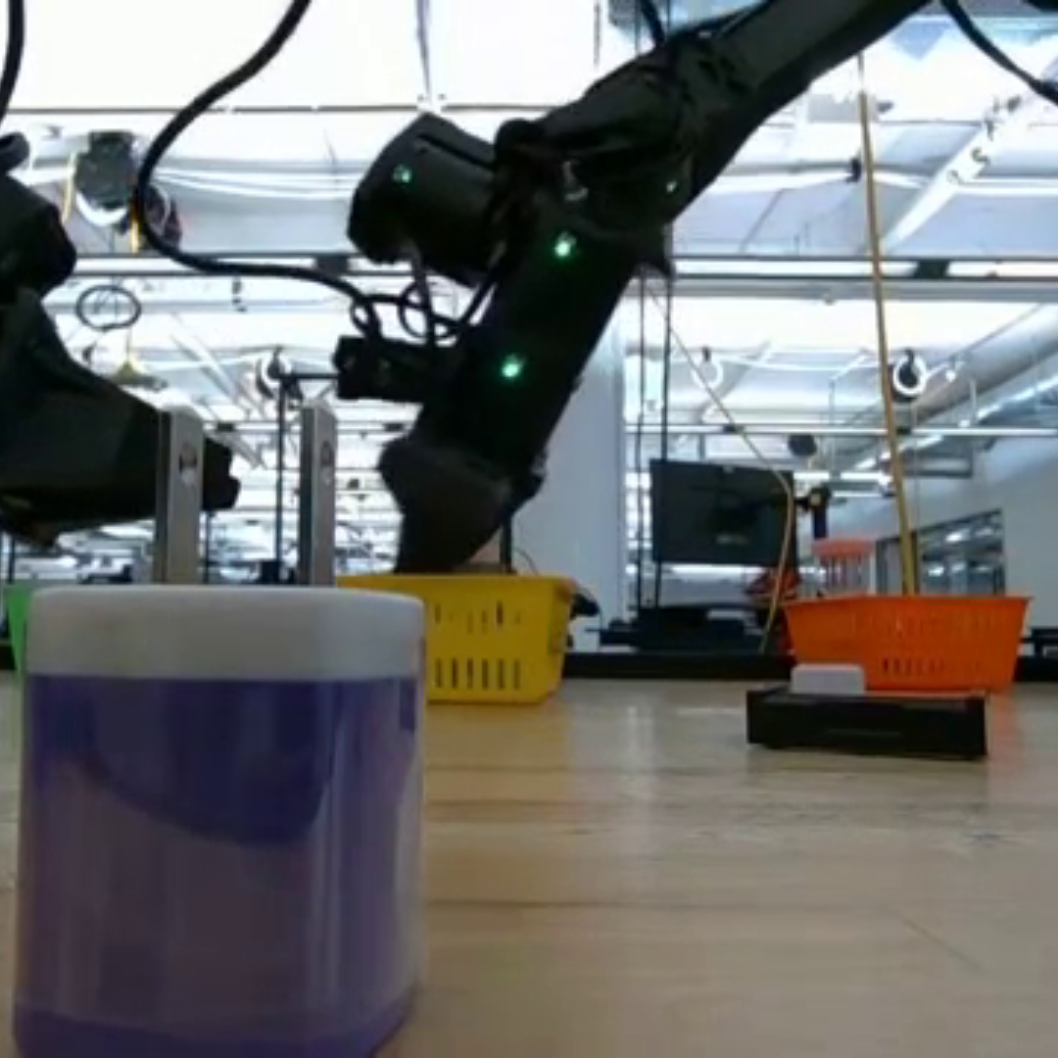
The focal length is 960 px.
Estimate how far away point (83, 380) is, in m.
0.30
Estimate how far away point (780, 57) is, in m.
0.43
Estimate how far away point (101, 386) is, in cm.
30.3
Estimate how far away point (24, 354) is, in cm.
29.4
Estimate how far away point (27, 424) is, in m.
0.30
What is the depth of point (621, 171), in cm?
43.6
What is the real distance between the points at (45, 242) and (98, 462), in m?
0.10
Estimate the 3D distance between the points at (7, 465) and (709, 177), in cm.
35.2
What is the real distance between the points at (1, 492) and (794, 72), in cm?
38.6
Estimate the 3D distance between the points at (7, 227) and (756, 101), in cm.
32.2
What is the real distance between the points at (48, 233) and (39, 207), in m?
0.02
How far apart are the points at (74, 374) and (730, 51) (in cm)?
32.1
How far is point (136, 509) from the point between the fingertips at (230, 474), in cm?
4.0
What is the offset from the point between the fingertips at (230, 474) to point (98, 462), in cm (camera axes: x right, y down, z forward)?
-3.2, -0.2, -3.5
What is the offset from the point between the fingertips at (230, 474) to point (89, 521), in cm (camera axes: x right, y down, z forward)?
-5.6, 1.6, 1.6
